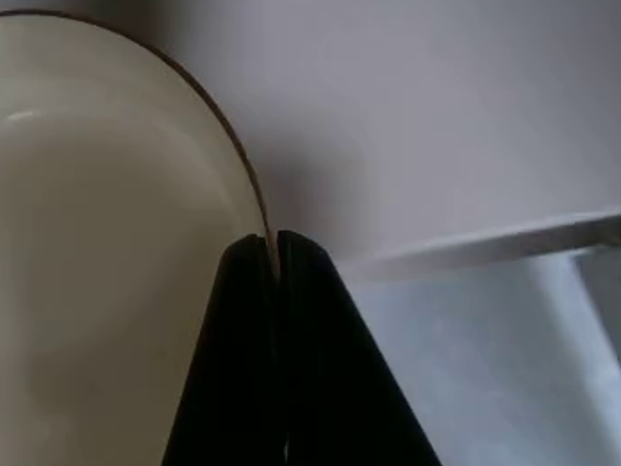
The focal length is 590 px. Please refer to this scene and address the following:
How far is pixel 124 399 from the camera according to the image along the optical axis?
162mm

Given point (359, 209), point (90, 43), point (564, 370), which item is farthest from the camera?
point (564, 370)

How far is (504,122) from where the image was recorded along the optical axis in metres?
0.229

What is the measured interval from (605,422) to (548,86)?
461 mm

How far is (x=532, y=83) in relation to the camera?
228mm

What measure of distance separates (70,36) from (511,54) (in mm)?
157

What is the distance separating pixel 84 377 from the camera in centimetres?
16.4

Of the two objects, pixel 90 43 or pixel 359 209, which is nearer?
pixel 90 43

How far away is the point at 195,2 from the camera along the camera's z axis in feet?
0.827

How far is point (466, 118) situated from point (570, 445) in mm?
468

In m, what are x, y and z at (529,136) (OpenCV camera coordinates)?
(0.078, -0.034, 0.227)

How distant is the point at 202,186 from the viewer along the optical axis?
162 mm

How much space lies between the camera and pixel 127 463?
6.29 inches

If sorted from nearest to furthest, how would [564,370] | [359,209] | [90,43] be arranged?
[90,43] < [359,209] < [564,370]

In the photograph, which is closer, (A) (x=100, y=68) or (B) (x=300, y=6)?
(A) (x=100, y=68)

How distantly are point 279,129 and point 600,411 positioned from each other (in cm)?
48.8

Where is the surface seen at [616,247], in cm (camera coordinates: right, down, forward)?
(20.4, 1.1, 42.7)

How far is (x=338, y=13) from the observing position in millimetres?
244

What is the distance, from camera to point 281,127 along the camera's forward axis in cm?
24.2

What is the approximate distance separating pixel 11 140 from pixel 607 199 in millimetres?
199

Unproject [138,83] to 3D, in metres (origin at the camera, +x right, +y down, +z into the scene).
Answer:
(-0.048, -0.041, 0.160)

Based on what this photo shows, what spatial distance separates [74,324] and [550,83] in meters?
0.185
